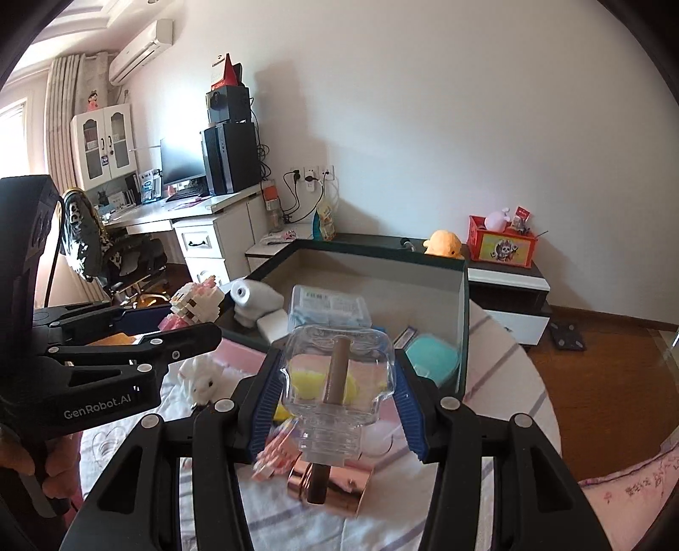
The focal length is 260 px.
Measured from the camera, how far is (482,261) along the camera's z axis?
1.10 metres

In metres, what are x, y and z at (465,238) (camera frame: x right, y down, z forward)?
(0.707, -0.280, 1.275)

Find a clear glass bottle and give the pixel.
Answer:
(338, 373)

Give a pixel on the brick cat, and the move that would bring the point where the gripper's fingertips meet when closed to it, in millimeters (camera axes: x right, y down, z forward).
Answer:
(193,307), offset (-91, -25, 20)

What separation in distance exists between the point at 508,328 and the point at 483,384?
1044 mm

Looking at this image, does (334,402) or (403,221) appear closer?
(334,402)

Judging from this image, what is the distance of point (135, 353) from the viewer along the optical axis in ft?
0.30

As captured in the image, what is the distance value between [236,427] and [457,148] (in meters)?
1.39

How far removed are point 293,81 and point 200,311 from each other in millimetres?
1484

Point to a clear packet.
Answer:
(327, 305)

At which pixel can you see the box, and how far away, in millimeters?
[463,305], 287 millimeters

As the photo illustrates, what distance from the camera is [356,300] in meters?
0.31

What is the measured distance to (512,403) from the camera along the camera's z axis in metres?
0.20

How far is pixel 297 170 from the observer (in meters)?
1.36

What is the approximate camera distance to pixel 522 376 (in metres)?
0.23

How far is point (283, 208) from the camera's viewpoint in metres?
1.49

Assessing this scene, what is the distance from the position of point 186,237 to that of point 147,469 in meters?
1.32

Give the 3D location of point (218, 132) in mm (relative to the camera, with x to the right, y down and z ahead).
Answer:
(-561, -763, 1004)

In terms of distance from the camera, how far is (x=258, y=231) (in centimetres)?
136.1

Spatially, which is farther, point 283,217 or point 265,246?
point 283,217
